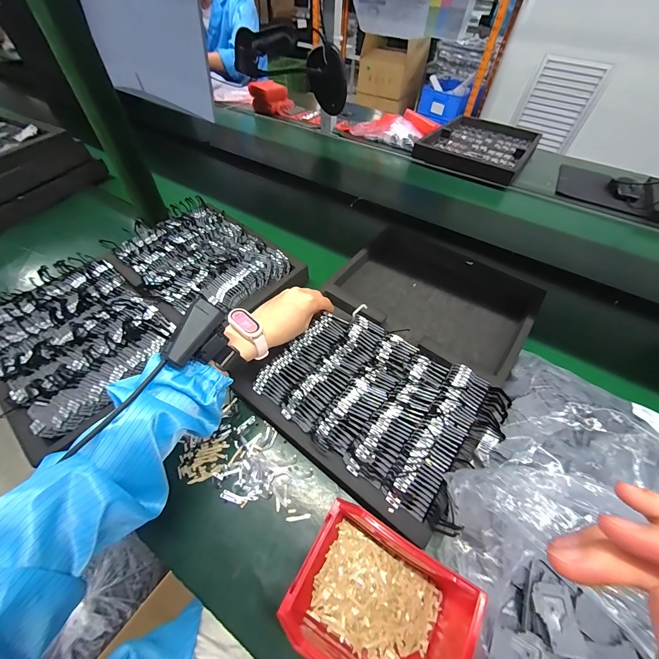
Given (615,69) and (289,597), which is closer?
(289,597)

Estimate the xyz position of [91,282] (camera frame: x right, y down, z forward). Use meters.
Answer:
(-0.388, -0.077, 0.475)

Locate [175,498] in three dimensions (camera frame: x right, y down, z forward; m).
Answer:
(-0.176, 0.193, 0.333)

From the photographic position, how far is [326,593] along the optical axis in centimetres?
28.1

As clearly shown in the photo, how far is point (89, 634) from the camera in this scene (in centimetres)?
59.7

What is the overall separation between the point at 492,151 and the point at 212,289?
3.130ft

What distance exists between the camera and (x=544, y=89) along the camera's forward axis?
2.011m

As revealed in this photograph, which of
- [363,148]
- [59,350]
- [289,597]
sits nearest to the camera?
[289,597]

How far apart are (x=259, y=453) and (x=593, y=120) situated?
2868 millimetres

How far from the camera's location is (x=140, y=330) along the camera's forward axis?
0.423 meters

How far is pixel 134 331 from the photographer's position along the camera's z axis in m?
0.419

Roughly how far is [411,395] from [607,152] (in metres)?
2.678

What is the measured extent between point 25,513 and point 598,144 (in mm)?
3003

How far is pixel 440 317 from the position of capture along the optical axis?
475 mm

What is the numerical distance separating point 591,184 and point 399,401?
3.106 feet

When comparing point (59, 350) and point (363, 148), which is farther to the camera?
point (363, 148)

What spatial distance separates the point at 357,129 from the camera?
0.959m

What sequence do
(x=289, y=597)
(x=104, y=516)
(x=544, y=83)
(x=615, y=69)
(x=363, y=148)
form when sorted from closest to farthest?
(x=104, y=516), (x=289, y=597), (x=363, y=148), (x=615, y=69), (x=544, y=83)

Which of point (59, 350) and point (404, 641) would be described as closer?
point (404, 641)

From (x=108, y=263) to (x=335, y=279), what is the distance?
390 mm

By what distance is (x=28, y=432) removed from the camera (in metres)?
0.333

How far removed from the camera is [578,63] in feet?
6.059

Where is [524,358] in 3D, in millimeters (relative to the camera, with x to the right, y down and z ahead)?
(271, 41, 406)
